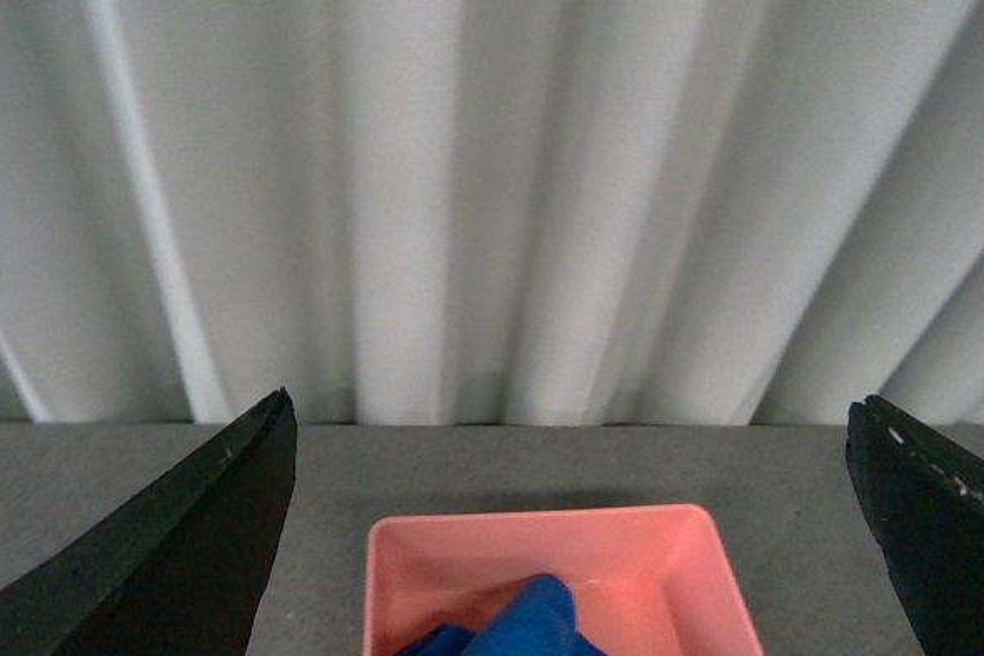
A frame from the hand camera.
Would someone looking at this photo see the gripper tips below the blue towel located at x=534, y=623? no
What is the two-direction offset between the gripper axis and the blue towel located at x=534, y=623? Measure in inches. 0.5 to the right, 14.9 down
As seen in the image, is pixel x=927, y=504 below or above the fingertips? below
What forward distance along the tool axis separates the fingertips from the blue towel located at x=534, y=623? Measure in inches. 7.7
